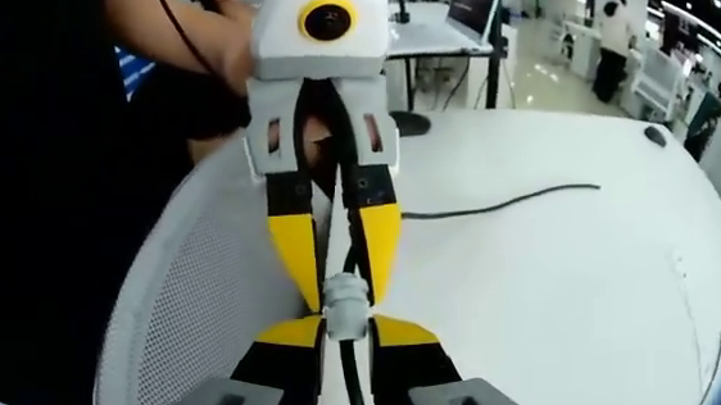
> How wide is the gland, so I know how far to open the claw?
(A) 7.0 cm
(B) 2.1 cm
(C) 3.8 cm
B
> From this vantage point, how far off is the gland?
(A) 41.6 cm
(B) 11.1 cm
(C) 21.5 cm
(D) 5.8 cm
B
